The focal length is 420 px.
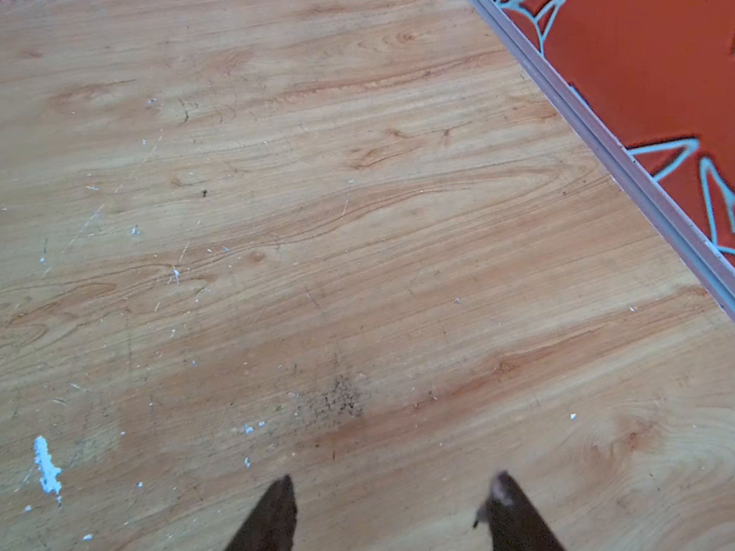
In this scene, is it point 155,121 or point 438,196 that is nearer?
point 438,196

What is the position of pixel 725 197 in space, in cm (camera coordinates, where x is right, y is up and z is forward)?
(28.1, 5.8, 31.0)

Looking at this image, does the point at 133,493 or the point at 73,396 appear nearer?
the point at 133,493

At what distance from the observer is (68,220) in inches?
10.89

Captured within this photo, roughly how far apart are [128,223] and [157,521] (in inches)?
6.54

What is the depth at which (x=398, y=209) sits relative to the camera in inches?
11.15

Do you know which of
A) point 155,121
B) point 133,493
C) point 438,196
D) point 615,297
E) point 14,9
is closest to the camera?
point 133,493

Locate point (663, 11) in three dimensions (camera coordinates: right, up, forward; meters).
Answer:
(0.237, 0.198, 0.314)

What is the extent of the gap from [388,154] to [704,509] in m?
0.27

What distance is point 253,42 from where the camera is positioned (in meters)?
0.37

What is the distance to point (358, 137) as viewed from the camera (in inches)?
12.48

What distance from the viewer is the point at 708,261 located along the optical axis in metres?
0.32

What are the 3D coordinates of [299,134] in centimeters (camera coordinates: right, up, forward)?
(-5.1, 10.1, 31.8)

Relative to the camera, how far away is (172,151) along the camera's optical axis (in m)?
0.31

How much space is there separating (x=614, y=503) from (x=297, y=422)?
157 mm

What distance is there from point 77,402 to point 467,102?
12.62 inches

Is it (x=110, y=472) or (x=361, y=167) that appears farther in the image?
(x=361, y=167)

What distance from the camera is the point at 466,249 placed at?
0.881 feet

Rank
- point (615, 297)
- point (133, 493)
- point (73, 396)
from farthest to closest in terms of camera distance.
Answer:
point (615, 297) → point (73, 396) → point (133, 493)

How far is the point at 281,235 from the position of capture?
27.3 centimetres

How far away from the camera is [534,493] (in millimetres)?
200

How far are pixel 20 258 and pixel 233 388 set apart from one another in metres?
0.16

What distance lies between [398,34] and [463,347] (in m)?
0.29
